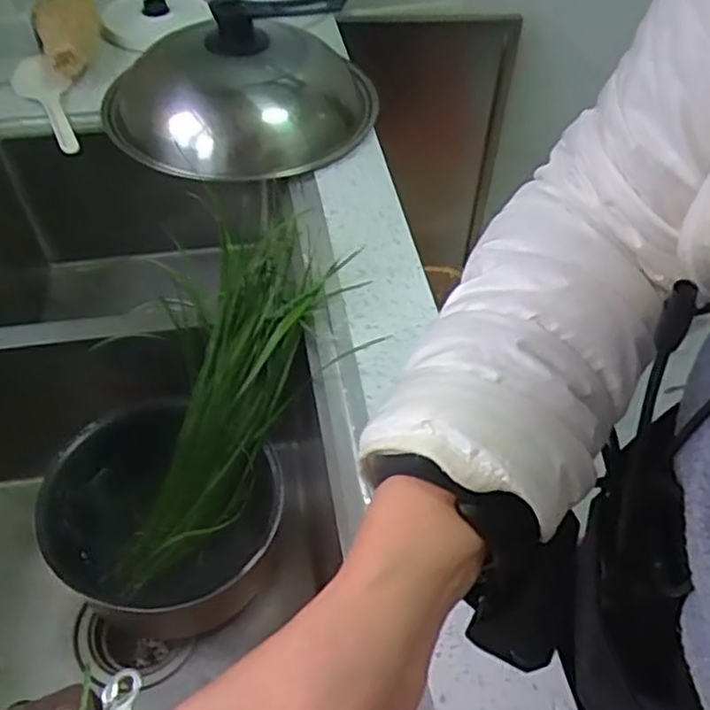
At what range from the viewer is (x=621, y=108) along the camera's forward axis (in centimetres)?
28.7

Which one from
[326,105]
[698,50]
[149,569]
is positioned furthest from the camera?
[326,105]

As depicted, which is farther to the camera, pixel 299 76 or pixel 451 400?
pixel 299 76

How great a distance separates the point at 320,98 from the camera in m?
0.850

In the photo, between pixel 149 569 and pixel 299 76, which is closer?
pixel 149 569

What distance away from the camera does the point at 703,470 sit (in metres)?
0.294

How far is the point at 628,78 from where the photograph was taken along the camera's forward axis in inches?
11.02

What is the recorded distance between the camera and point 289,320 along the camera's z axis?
2.028 ft

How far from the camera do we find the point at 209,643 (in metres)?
0.644

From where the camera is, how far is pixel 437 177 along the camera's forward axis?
56.07 inches

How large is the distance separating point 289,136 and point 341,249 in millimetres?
198

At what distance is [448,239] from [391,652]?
1.422 m

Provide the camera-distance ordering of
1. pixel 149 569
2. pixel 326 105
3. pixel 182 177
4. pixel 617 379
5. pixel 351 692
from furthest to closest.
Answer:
pixel 326 105 > pixel 182 177 > pixel 149 569 > pixel 617 379 > pixel 351 692

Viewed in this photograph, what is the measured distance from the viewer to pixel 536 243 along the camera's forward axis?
315mm

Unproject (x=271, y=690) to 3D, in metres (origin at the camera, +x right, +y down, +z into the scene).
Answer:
(-0.027, 0.106, 0.222)

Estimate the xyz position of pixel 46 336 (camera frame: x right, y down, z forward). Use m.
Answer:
(-0.274, -0.016, 0.619)

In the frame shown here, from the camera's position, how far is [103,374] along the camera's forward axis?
658 millimetres

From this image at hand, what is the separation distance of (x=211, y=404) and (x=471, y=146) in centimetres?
97.7

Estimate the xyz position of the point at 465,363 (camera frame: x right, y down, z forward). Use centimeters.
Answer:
(4.5, 0.3, 28.6)

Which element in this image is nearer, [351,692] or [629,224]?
[351,692]

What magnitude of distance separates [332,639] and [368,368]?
1.232ft

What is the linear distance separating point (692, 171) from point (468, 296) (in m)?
0.103

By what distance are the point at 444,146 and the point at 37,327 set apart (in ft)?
3.140
